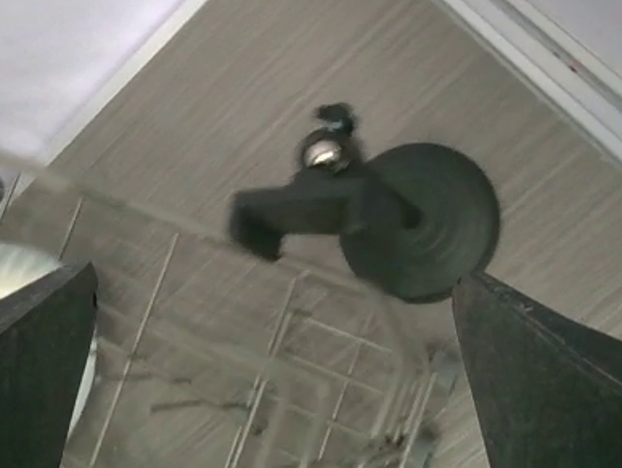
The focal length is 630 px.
<question>Taking 1000 mm as the threshold, is the surface at (293, 65) beyond it from the camera? Reply YES or NO.</question>
<answer>NO</answer>
<question>The surface at (15, 317): more than 80 mm from the lens or not? Reply YES or NO.</question>
<answer>YES</answer>
<question>How far does the camera sit from the surface at (182, 349)? Reply in plain English.</question>
<answer>Maybe 496 mm.</answer>
<question>is the surface at (237, 84) behind the surface at (552, 314) depth-wise
Reply YES or NO.</question>
<answer>YES</answer>
<question>Let me know the depth of the surface at (569, 410). Reply in plain English.</question>
<answer>93 mm from the camera.</answer>
<question>The surface at (413, 298) and the surface at (182, 349): distance? Reply in plain English.</question>
<answer>Somewhere around 190 mm.</answer>
<question>Camera-to-surface at (413, 298) range? Reply in plain English.</question>
<answer>426 mm or so.</answer>
<question>Next, the distance between the surface at (552, 314) and the surface at (293, 65). Reply in plain English.</question>
<answer>Approximately 430 mm.</answer>
